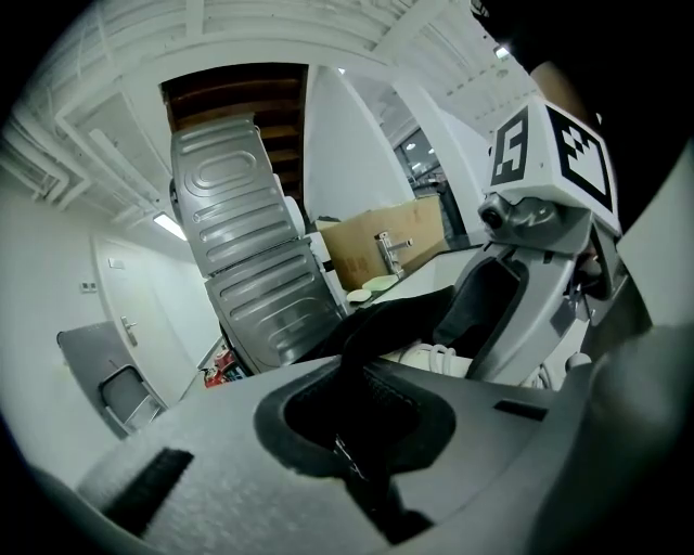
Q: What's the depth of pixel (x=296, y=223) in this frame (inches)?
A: 31.1 in.
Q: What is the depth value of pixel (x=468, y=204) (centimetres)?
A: 141.7 cm.
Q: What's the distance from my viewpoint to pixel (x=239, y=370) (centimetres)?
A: 91.8 cm.
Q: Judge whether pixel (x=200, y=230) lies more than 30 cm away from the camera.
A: Yes.
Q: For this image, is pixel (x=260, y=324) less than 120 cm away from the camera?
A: Yes.
